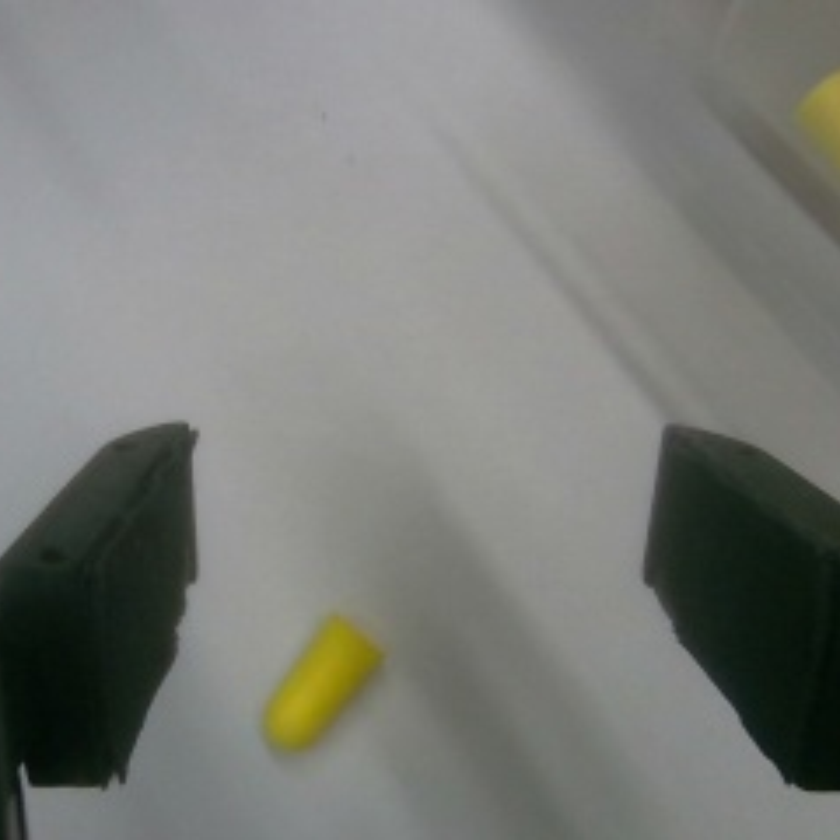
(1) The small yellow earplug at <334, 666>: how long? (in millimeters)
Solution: 25 millimeters
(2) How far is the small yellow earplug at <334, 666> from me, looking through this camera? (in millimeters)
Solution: 135 millimeters
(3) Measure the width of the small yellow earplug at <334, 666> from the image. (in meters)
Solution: 0.01 meters
